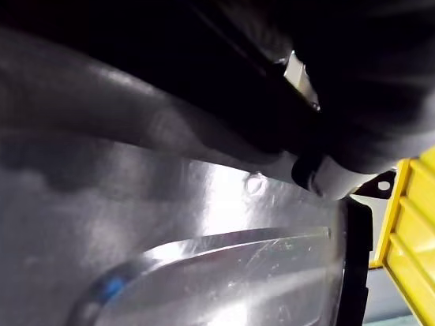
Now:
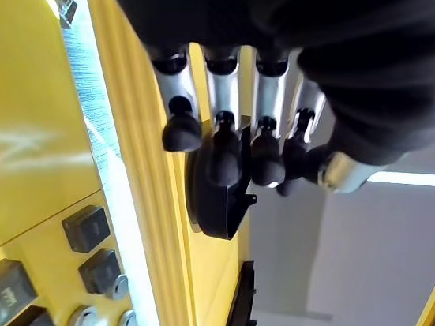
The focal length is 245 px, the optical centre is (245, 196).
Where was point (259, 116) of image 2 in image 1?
moved
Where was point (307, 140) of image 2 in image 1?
moved
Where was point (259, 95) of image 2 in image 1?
moved
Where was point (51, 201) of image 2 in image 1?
out of view
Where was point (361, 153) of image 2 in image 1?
on the gripper
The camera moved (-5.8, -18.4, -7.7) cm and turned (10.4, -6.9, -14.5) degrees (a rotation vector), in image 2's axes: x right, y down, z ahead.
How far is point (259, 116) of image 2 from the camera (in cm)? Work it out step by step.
Same point in image 1: it moved, so can't triangulate
Depth: about 12.2 cm
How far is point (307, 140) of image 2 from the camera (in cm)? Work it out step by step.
Same point in image 1: it moved, so can't triangulate
Depth: about 13.2 cm
